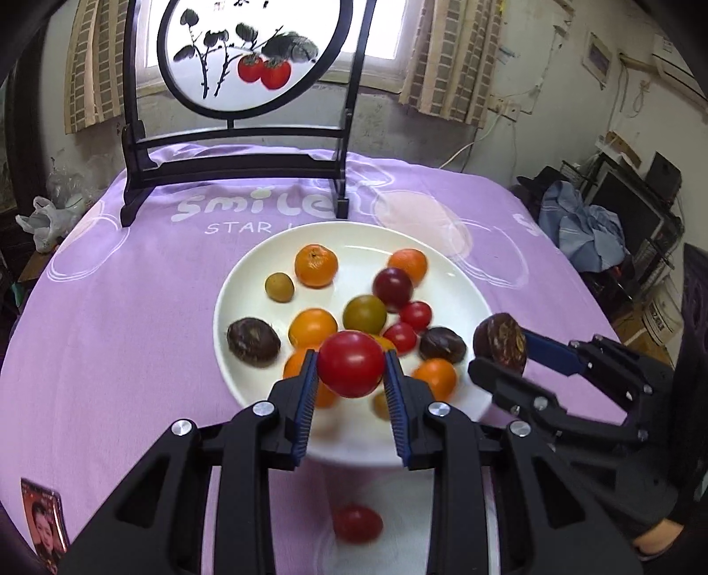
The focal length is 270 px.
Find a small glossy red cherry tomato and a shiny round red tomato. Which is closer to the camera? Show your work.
Small glossy red cherry tomato: pixel (416, 314), depth ~ 23.8 cm
Shiny round red tomato: pixel (350, 358), depth ~ 11.3 cm
Depths: 11.3 < 23.8
Closer to the camera: shiny round red tomato
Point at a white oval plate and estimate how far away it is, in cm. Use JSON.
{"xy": [348, 434], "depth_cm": 17.9}
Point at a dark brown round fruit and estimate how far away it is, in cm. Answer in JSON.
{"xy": [254, 342], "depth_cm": 19.0}
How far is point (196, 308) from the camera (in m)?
0.23
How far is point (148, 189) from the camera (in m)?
0.35
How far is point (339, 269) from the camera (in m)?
0.29
